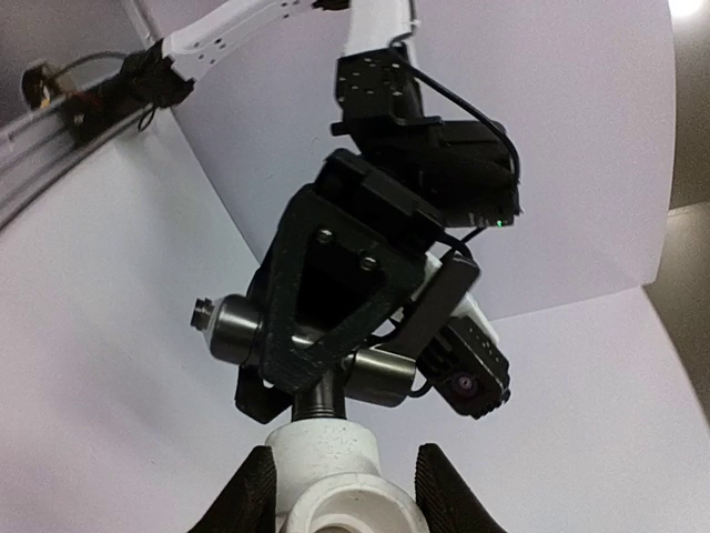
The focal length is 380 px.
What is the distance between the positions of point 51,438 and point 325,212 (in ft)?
1.34

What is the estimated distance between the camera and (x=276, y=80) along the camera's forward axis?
61.2cm

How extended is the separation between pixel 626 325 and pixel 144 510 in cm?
103.2

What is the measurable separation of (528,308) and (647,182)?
435mm

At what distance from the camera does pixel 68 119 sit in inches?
15.12

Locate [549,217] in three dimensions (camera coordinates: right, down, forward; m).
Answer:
(0.431, -0.107, 0.732)

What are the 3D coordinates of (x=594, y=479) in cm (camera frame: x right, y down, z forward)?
(47.4, 40.6, 55.1)

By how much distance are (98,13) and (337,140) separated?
1.623ft

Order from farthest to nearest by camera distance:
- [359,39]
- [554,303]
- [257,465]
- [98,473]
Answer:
[554,303], [98,473], [359,39], [257,465]

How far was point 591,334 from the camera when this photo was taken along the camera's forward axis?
786 millimetres

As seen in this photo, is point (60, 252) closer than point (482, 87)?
Yes

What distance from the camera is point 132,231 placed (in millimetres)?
508

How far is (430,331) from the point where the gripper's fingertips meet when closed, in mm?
66

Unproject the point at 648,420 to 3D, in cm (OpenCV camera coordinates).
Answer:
(62.2, 31.5, 57.6)

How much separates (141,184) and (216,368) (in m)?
0.34

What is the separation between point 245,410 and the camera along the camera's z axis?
14.1cm

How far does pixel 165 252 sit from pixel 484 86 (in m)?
0.60

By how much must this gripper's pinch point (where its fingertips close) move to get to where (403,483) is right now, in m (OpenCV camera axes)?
(0.115, 0.398, 0.611)

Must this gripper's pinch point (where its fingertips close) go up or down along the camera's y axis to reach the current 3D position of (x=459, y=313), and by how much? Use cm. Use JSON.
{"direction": "up", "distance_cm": 2.7}

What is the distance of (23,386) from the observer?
291 millimetres

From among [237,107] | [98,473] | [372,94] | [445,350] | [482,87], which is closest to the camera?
[445,350]

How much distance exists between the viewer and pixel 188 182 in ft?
2.17

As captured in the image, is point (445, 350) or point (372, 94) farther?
point (372, 94)

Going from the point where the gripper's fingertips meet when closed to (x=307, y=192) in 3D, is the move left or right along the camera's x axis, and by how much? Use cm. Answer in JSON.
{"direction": "left", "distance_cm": 1.9}

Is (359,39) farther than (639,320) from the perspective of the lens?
No

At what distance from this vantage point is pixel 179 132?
65.4cm

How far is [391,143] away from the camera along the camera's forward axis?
0.817 ft
